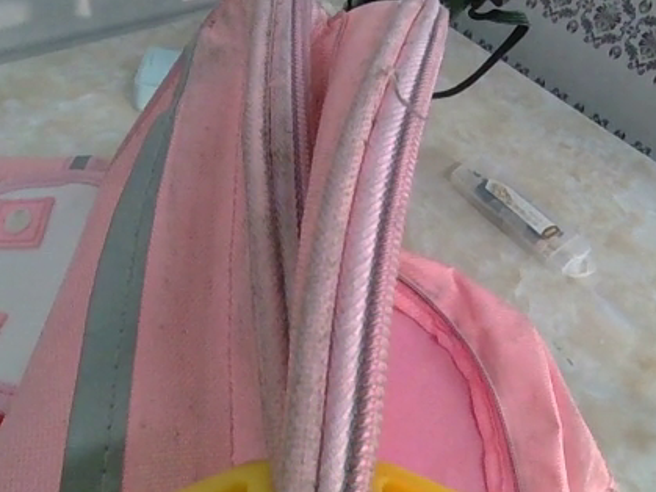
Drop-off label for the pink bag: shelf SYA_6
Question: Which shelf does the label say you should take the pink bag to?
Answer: The label says to take it to shelf SYA_6.

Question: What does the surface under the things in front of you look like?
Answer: It is a pale beige surface with a mottled, marble-like pattern.

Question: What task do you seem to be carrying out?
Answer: Gripping a bag by its zipped edge

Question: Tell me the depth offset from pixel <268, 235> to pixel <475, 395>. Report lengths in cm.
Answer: 19.5

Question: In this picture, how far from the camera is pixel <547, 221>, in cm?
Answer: 51.7

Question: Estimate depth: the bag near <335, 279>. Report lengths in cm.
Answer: 8.1

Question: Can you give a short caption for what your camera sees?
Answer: Pink zippered backpack held above a tabletop

